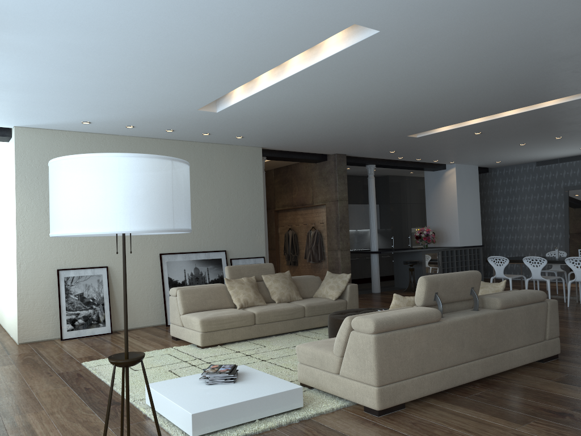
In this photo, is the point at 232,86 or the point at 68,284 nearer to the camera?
the point at 232,86

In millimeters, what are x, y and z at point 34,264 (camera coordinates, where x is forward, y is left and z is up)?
(7015, 3564, -645)

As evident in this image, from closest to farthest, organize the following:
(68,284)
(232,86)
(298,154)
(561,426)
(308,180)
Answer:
(561,426) < (232,86) < (68,284) < (298,154) < (308,180)

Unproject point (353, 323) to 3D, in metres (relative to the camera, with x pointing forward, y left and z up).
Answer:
(3.80, -0.48, -0.79)

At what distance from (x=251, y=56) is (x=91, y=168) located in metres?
2.73

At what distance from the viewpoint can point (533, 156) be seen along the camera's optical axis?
38.5ft

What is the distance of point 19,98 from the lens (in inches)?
224

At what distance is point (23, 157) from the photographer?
7.01 meters

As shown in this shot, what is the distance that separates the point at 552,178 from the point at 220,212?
851 cm

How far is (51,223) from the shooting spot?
7.90 ft

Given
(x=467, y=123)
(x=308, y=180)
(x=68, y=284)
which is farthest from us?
(x=308, y=180)

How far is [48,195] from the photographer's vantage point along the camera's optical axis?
7.17 m

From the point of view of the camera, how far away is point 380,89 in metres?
5.87

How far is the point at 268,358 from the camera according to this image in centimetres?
542

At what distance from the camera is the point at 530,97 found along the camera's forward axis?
21.3ft

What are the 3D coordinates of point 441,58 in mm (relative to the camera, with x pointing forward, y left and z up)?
(4905, -1474, 1552)

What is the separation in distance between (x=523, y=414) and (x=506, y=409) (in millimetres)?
138

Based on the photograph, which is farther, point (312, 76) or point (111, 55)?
point (312, 76)

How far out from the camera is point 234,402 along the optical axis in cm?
349

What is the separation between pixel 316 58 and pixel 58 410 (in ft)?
12.6

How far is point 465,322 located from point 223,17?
10.2ft

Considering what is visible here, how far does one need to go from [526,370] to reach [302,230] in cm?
714
